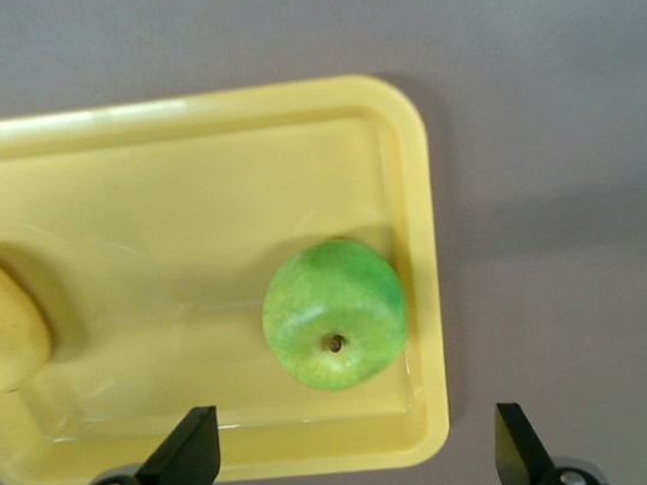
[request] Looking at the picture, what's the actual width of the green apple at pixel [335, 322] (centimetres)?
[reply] 7.5
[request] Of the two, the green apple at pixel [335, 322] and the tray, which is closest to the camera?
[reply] green apple
